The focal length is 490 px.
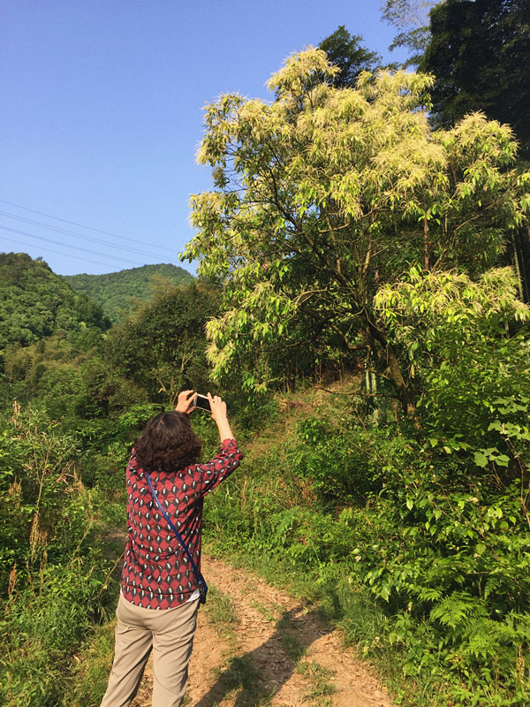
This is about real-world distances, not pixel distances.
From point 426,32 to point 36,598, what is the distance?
2564 cm

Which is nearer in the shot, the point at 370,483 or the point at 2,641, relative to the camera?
the point at 2,641

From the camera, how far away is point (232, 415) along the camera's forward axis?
12484 millimetres

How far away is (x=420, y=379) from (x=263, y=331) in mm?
1771

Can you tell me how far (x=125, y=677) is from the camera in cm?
207

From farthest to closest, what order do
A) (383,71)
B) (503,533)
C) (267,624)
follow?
(383,71) > (267,624) > (503,533)

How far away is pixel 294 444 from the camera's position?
27.1 ft

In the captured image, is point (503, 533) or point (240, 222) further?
point (240, 222)

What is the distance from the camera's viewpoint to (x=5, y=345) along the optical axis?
4919cm

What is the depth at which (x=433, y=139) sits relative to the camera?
7.12 m

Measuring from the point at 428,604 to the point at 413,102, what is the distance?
7.87 meters

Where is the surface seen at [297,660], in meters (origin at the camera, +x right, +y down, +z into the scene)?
(0.24, 2.27, 3.62)

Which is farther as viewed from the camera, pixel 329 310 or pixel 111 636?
pixel 329 310

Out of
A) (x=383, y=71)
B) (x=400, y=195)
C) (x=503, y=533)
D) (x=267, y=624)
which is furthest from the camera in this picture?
(x=383, y=71)

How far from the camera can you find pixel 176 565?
2.01 meters

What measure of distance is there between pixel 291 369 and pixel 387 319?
1646 mm

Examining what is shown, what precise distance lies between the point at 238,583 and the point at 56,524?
216cm

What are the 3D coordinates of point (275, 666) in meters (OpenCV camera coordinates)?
(0.07, 2.27, 3.55)

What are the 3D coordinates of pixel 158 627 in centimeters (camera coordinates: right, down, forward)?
(-43, 111, 198)

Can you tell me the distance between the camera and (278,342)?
579 centimetres

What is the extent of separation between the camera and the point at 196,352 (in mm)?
13898

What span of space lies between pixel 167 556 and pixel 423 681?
7.08ft

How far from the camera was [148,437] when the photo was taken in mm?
2059
